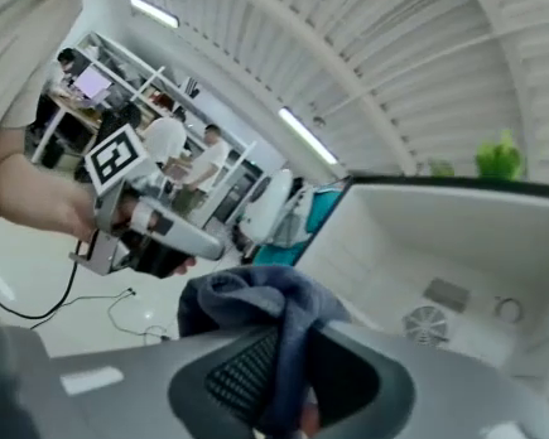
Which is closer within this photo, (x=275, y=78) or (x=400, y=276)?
(x=400, y=276)

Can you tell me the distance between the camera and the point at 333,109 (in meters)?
2.378

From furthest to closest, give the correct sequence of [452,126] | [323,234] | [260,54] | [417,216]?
[260,54]
[452,126]
[323,234]
[417,216]

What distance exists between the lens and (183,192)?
6.996 feet

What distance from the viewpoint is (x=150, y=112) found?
97.80 inches

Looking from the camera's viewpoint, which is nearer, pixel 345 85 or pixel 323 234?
pixel 323 234

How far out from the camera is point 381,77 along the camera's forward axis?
5.085ft

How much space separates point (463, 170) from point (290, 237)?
237.9cm

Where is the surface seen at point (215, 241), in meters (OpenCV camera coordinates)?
(-0.072, 0.026, 0.227)

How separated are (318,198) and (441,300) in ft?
2.528

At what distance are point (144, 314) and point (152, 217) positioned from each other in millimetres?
1506

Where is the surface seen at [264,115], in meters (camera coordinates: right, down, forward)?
(-0.215, -1.961, 3.366)

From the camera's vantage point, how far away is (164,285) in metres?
1.742

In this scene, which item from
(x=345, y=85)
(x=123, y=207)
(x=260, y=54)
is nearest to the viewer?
(x=123, y=207)

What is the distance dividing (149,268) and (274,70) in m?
3.302

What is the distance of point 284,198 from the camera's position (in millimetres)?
934

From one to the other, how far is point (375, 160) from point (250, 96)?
251.1 cm

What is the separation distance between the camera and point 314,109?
2.782 metres

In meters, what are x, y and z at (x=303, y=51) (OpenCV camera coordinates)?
(0.307, -2.080, 1.898)

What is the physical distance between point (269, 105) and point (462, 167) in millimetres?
3126

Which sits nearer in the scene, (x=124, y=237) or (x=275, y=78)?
(x=124, y=237)

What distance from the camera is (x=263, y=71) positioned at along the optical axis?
2715mm

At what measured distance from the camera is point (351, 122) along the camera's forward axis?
246.1 centimetres
